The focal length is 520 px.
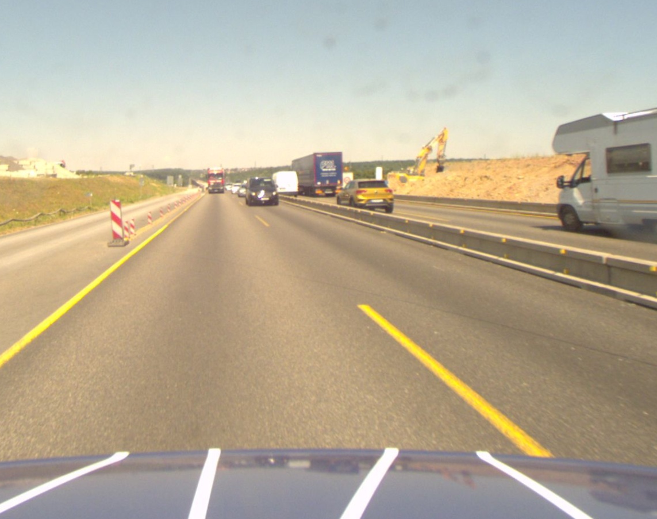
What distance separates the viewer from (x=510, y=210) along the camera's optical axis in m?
23.3

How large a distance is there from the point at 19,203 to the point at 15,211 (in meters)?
2.40

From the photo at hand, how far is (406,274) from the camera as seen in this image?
9533mm

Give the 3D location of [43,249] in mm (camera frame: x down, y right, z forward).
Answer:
(-183, -7774, 13039)

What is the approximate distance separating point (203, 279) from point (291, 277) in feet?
4.96

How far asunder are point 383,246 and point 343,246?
0.97 metres

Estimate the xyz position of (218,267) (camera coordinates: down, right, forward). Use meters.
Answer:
(0.16, -2.22, 10.13)

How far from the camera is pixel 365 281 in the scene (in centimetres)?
882

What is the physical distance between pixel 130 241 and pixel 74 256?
236 cm

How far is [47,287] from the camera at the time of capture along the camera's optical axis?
818cm

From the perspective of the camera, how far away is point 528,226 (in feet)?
59.0

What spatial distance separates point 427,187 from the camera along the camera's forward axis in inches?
1823

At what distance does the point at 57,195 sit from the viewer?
120 ft

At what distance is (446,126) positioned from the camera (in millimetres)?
66546

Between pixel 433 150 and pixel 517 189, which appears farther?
pixel 433 150

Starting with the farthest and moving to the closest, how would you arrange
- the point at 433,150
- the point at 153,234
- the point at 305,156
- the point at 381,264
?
the point at 433,150 → the point at 305,156 → the point at 153,234 → the point at 381,264

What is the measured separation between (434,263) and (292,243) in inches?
170

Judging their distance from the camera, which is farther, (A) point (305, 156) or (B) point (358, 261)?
(A) point (305, 156)

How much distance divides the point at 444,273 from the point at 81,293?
6036mm

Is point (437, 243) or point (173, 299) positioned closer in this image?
point (173, 299)

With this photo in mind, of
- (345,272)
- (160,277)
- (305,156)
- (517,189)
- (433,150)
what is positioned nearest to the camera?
(160,277)

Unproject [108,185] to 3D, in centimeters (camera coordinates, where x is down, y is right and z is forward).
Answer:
(-863, -2647, 5828)

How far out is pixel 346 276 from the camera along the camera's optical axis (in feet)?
30.6
